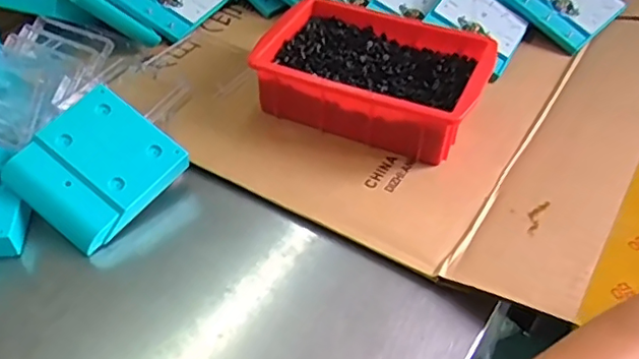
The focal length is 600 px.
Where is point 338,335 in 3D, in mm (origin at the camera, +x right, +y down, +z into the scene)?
(14, 112, 425)

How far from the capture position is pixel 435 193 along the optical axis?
511 mm

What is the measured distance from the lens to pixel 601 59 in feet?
2.110

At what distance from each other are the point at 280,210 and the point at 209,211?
0.062 meters

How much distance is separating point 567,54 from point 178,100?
0.416 m

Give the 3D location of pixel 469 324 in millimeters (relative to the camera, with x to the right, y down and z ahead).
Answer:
(109, 106, 433)

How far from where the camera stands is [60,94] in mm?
543

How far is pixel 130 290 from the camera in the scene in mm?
439

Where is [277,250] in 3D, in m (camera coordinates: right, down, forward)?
(-0.033, 0.057, 0.471)

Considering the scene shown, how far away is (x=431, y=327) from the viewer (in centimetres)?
43.0

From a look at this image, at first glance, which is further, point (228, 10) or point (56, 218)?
point (228, 10)

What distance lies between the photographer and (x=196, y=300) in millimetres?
436

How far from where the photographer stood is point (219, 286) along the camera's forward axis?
44.4cm

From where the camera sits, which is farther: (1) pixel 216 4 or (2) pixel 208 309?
(1) pixel 216 4

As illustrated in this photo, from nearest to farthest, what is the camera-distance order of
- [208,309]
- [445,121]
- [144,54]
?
[208,309] → [445,121] → [144,54]

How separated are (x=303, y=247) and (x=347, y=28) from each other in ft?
0.800

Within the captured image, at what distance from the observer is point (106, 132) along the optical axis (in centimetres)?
48.7

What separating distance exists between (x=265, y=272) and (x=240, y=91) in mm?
209

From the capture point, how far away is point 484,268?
447 millimetres

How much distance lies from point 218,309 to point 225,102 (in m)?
0.228

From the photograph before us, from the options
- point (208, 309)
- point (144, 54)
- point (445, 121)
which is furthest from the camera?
point (144, 54)

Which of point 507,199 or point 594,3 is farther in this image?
point 594,3

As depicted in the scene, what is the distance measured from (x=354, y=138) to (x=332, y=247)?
0.122 meters
